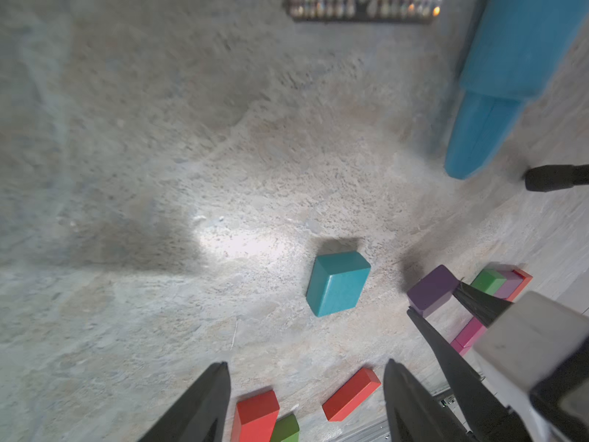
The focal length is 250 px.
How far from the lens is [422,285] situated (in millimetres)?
177

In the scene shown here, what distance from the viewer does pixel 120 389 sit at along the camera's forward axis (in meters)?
0.123

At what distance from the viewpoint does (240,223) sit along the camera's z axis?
0.343 ft

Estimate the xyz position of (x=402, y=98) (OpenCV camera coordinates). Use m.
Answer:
(0.047, -0.049, 0.106)

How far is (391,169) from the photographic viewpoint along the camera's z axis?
124 millimetres

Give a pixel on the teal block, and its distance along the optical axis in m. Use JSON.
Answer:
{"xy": [337, 283], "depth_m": 0.128}

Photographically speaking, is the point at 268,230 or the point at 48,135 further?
the point at 268,230

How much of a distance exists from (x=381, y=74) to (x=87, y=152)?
0.102 metres

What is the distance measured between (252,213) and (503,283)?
296mm

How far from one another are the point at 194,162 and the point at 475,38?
0.393 ft

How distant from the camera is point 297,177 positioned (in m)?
0.105

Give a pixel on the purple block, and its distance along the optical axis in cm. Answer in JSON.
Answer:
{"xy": [433, 288], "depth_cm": 17.4}

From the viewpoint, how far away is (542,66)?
8.8cm

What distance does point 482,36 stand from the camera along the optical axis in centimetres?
9.5

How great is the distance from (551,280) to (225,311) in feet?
1.882

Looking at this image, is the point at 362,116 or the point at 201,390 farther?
the point at 362,116

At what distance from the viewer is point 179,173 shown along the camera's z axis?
86 millimetres

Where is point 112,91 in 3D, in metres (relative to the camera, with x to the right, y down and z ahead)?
(-0.048, -0.032, 0.070)

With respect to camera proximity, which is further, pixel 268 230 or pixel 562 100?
pixel 562 100
